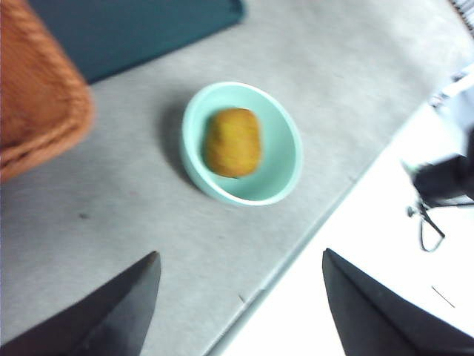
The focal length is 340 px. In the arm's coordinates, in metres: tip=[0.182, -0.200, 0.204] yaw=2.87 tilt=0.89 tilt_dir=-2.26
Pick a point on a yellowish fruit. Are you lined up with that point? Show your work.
Yellowish fruit: pixel (233, 142)
Where the gripper would land if lowered straight down: (144, 301)
Offset right in the picture ≈ 0.058 m
Offset up in the picture ≈ 0.139 m
Picture right, in the arm's axes = (cos(yaw), sin(yaw)) = (cos(2.87), sin(2.87)) = (-0.963, 0.268)
Picture up, in the arm's axes = (-sin(yaw), cos(yaw)) = (-0.268, -0.963)
Move = offset right · picture right + offset up · picture up = 0.058 · (-0.963, 0.268) + 0.139 · (-0.268, -0.963) = (-0.093, -0.118) m
New position = tip + move = (0.182, -0.200) + (-0.093, -0.118) = (0.089, -0.318) m
Distance to move = √((-0.093)² + (-0.118)²) = 0.150 m
Lined up (within 0.02 m)? 0.150 ≥ 0.02, so no
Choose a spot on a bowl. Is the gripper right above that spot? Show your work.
Bowl: pixel (285, 159)
Where the gripper would land if lowered straight down: (144, 301)
Offset right in the picture ≈ 0.115 m
Offset up in the picture ≈ 0.133 m
Picture right, in the arm's axes = (cos(yaw), sin(yaw)) = (cos(2.87), sin(2.87)) = (-0.963, 0.268)
Picture up, in the arm's axes = (-sin(yaw), cos(yaw)) = (-0.268, -0.963)
Move = offset right · picture right + offset up · picture up = 0.115 · (-0.963, 0.268) + 0.133 · (-0.268, -0.963) = (-0.146, -0.097) m
New position = tip + move = (0.182, -0.200) + (-0.146, -0.097) = (0.036, -0.297) m
Distance to move = √((-0.146)² + (-0.097)²) = 0.175 m
Lined up (within 0.02 m)? 0.175 ≥ 0.02, so no
